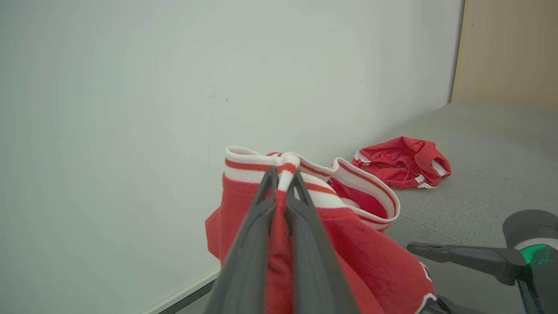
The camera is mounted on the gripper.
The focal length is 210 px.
**Question:** What's the distance from my viewpoint to the spot at (469, 97)?
**Answer:** around 111.2 centimeters

**Question:** What's the distance from my viewpoint to the spot at (460, 174)?
**Answer:** around 51.9 centimeters

**Question:** What's the distance from my viewpoint to the spot at (508, 29)?
**Answer:** around 88.5 centimeters

**Question:** What's the distance from my viewpoint to the spot at (184, 25)?
**Answer:** around 46.5 centimeters

**Question:** What's the distance from my viewpoint to the spot at (193, 125)?
**Answer:** around 54.6 centimeters

**Question:** What's the distance from my viewpoint to the spot at (390, 47)?
**Answer:** around 86.4 centimeters

